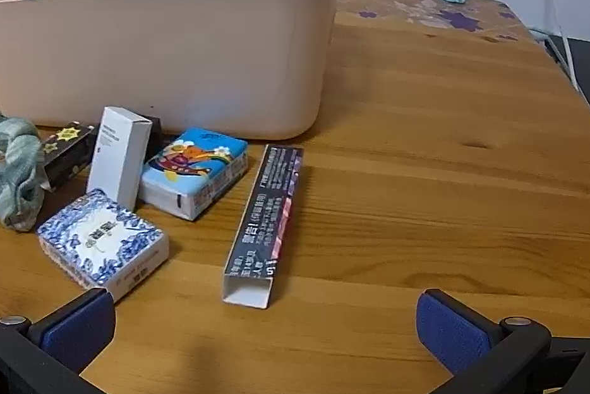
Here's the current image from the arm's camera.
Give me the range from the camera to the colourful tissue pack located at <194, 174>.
~28.5 centimetres.

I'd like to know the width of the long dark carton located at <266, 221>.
~2.5 centimetres.

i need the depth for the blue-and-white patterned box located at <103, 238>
~24.0 centimetres.

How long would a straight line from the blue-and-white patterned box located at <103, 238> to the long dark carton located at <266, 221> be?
~8.8 centimetres.

